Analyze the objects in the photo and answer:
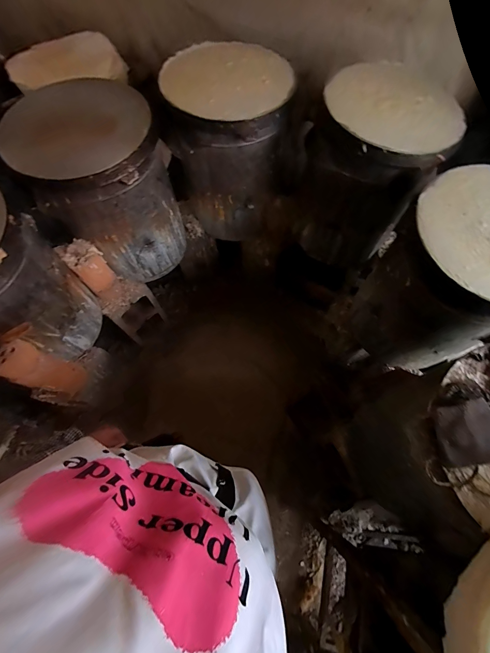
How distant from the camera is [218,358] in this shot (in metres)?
1.538

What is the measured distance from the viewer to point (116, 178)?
29.84 inches

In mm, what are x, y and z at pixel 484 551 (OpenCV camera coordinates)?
(324, 306, 395)

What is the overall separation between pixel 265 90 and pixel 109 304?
883 millimetres

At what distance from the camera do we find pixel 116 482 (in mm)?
290

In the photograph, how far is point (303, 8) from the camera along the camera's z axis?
999mm

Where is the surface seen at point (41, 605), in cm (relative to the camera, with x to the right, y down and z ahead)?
(-11.7, 16.0, 17.3)

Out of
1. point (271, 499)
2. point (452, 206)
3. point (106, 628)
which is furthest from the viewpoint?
point (271, 499)

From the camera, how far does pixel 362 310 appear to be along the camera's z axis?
0.994m

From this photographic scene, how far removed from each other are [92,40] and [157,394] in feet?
4.978

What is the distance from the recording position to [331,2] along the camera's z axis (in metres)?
0.930

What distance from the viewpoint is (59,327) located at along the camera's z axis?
0.913 m

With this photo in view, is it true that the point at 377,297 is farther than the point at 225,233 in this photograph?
No

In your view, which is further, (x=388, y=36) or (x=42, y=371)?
(x=388, y=36)

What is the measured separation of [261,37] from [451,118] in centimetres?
82.4

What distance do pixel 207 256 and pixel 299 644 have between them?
5.178 ft

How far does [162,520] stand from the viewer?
0.284 m

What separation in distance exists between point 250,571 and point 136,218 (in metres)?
0.910

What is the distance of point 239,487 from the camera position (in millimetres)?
503

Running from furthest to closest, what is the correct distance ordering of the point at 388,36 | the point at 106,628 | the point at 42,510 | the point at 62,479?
the point at 388,36 → the point at 62,479 → the point at 42,510 → the point at 106,628

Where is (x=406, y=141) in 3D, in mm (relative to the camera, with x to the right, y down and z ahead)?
(424, -486, 771)

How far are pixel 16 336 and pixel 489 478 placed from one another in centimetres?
102.5

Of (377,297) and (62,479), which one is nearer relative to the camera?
(62,479)
